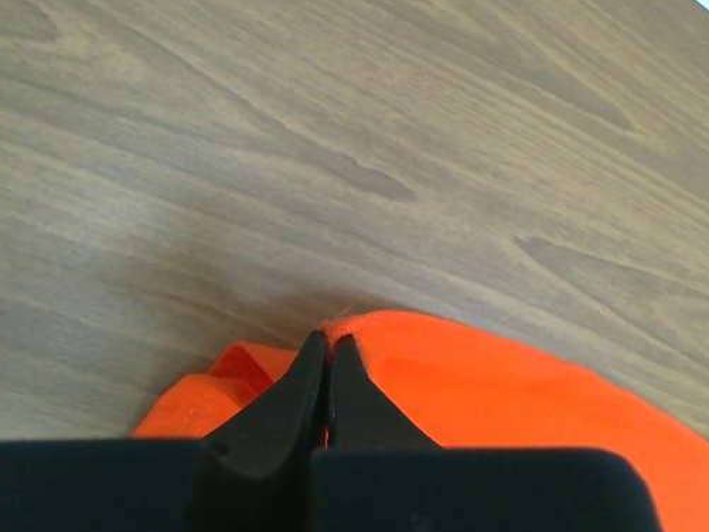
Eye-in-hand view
For this image, is pixel (504, 348) less than 14cm away from the camera?
A) No
B) Yes
A)
how far is pixel (528, 89) from pixel (603, 195) in real life
A) 3.5cm
B) 5.9cm
B)
distance camera pixel (497, 122)
A) 36.2cm
B) 23.1cm
B)
Where along the depth axis is pixel (528, 89), counting from the camera?
A) 63.0cm
B) 38.5cm
C) 103.1cm
D) 23.5cm
D)
If you measured straight from pixel (504, 348) to pixel (71, 174) with a ruler, what would you get?
A) 17.7cm
B) 33.1cm
C) 115.4cm
D) 61.8cm
A)
Can you tell how far pixel (561, 65) is from the camera?
A) 24.0cm
B) 36.2cm
A)
Which is closer to where the photo was taken from, pixel (603, 195) or pixel (71, 174)?
A) pixel (71, 174)
B) pixel (603, 195)
A)
